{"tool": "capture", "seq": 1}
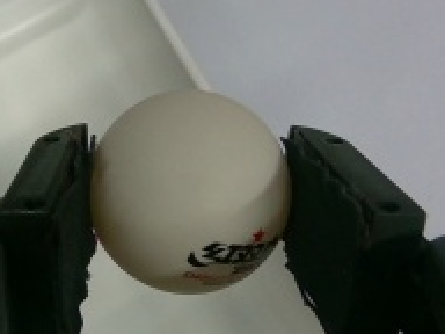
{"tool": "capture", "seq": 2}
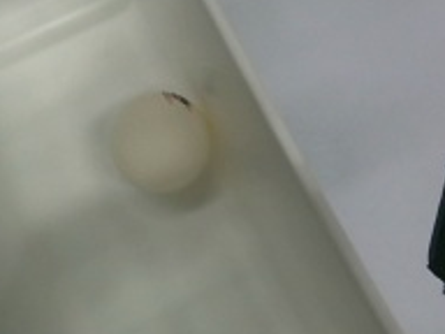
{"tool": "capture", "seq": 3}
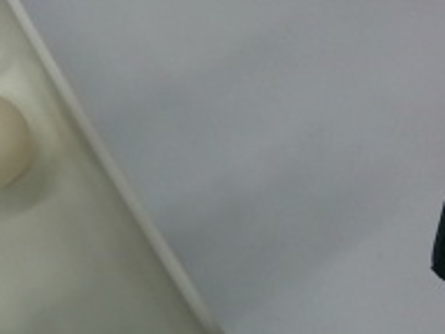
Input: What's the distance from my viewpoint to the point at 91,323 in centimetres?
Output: ~19.4 cm.
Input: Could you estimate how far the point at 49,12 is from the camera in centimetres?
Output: ~24.2 cm.
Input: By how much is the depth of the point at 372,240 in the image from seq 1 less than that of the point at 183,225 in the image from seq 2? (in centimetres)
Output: 13.9 cm.
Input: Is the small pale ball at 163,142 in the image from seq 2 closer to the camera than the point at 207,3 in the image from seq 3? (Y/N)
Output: Y.
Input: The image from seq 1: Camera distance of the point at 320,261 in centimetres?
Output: ~9.0 cm.
